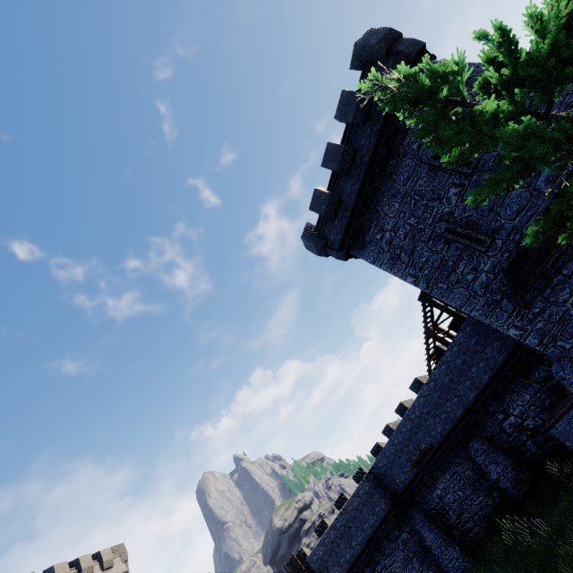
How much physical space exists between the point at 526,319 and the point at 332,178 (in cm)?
1184

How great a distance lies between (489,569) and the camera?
14305 mm

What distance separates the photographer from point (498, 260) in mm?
12539

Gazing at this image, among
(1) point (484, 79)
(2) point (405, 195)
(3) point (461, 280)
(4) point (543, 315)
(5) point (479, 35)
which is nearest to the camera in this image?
(5) point (479, 35)

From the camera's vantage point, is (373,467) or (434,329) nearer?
(434,329)

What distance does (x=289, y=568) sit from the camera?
22516 millimetres

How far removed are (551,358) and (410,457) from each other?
1151cm

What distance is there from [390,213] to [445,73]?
978cm

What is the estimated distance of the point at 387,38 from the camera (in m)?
13.5

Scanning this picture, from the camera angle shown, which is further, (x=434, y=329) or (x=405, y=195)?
(x=434, y=329)

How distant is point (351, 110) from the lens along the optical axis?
14844 millimetres

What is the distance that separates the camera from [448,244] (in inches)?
543

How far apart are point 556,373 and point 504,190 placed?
10.5m

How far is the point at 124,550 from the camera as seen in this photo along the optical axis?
32.9 meters

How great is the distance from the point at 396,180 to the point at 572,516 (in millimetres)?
15484

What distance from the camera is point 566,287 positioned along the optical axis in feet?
36.8

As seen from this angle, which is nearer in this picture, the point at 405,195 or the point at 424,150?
the point at 424,150

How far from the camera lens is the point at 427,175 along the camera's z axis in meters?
13.9

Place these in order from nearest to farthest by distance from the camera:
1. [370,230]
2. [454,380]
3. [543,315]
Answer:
[543,315], [370,230], [454,380]

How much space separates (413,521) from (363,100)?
2797 centimetres

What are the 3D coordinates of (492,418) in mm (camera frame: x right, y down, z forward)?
(12133, 7764, 16844)

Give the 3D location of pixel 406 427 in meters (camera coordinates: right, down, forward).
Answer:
(8.59, 10.06, 20.44)

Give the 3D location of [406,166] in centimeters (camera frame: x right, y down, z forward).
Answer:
(603, -603, 1445)
